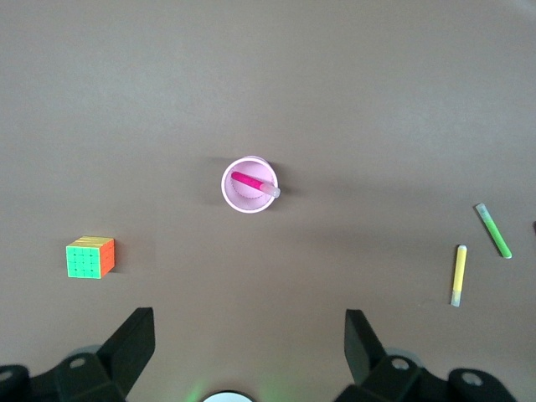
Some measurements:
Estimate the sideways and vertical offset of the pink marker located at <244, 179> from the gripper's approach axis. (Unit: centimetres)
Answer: left by 3.5, then up by 7.0
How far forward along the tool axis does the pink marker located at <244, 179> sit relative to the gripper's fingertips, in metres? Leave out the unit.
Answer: 0.413
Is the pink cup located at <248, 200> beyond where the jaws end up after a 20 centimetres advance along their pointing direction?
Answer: Yes
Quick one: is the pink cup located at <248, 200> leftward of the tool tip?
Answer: Yes
